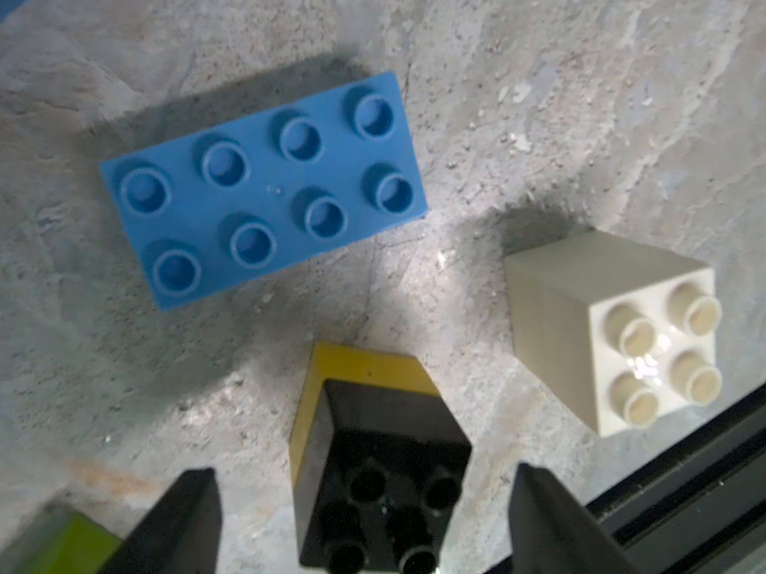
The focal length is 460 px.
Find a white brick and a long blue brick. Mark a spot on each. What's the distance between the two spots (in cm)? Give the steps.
White brick: pixel (619, 321), depth ≈ 10.0 cm
Long blue brick: pixel (265, 190), depth ≈ 9.9 cm
Gap across the image ≈ 8.1 cm
Depth gap = 10.0 - 9.9 = 0.1 cm
Straight-line distance = √(gap across the image² + depth gap²) = √(8.1² + 0.1²) = 8.1 cm
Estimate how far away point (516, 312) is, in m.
0.135
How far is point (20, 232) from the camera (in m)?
0.108
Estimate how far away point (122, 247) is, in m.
0.114
